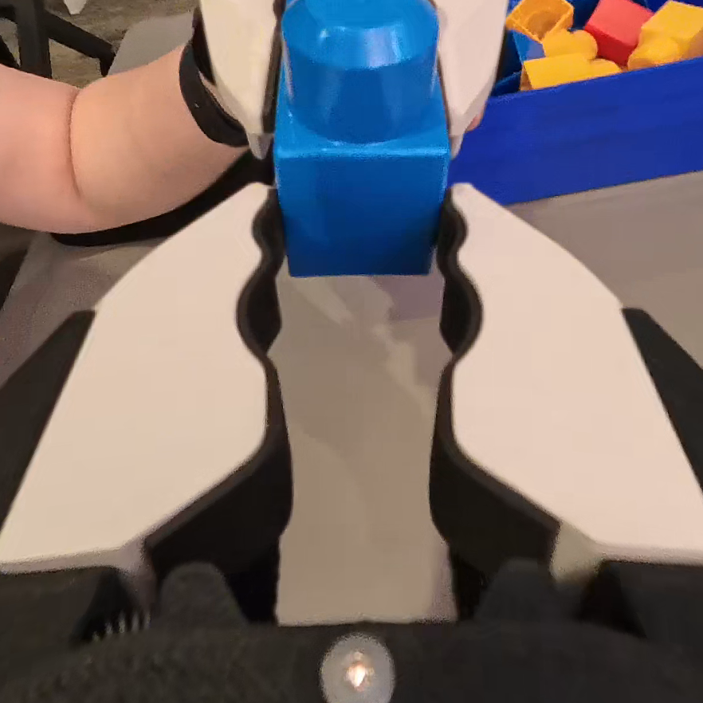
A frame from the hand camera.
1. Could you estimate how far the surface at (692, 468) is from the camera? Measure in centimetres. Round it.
7
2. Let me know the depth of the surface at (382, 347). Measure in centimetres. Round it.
39
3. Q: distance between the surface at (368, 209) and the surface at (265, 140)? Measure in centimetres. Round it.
7
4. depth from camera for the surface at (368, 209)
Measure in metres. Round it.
0.12
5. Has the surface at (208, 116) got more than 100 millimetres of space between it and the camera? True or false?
true
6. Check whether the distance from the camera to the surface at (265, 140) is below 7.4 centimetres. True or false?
false
